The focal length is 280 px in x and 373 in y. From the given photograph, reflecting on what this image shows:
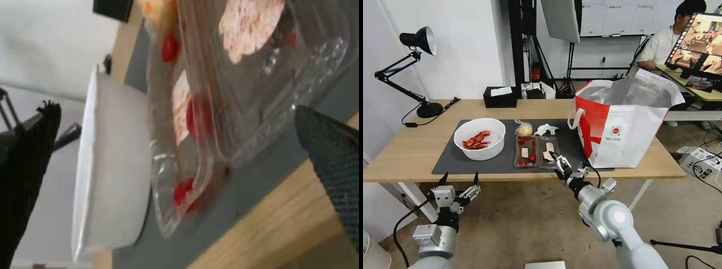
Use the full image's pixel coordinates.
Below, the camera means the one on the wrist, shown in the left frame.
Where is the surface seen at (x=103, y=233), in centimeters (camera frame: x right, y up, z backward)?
(-10.3, -9.9, -37.6)

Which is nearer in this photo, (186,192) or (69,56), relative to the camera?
(186,192)

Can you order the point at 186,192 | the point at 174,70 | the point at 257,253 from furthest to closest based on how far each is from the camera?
the point at 174,70 → the point at 186,192 → the point at 257,253

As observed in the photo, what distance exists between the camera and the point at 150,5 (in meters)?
0.355

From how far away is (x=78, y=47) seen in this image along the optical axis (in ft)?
3.027

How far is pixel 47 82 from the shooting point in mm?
1006

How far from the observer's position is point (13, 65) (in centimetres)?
93.0

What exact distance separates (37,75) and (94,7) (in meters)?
0.412

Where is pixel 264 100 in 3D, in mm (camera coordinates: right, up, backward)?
(55, 17, -186)

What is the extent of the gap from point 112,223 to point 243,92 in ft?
0.807

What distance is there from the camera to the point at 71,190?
1.223 meters

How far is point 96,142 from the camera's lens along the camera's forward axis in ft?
1.132

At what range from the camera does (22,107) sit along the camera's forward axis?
0.999 metres

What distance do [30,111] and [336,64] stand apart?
3.513ft

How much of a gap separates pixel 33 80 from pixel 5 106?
0.123 m

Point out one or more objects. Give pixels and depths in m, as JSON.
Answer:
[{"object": "tray", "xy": [253, 50], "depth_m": 0.192}]

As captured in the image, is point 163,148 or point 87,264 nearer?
point 163,148

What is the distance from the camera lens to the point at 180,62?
335mm
